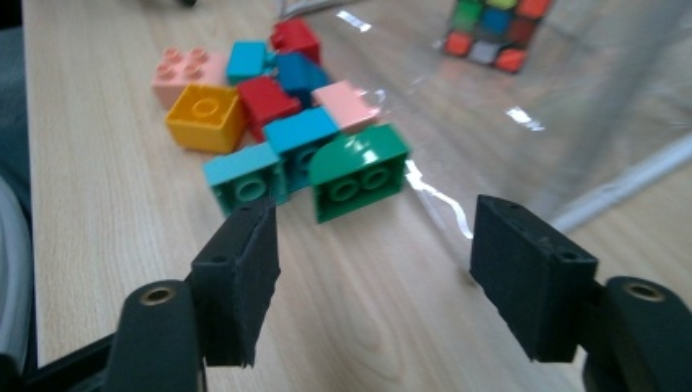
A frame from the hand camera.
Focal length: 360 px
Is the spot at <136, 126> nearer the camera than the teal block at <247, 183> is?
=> nope
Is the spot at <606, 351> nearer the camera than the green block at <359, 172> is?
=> yep
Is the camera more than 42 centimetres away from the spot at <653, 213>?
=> nope
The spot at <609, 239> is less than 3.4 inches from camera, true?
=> nope
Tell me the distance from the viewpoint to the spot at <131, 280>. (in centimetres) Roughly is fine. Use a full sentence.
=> The estimated depth of the spot at <131, 280> from the camera is 16 centimetres.
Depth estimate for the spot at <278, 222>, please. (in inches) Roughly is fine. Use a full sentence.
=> From the viewpoint of this photo, the spot at <278, 222> is 7 inches away.
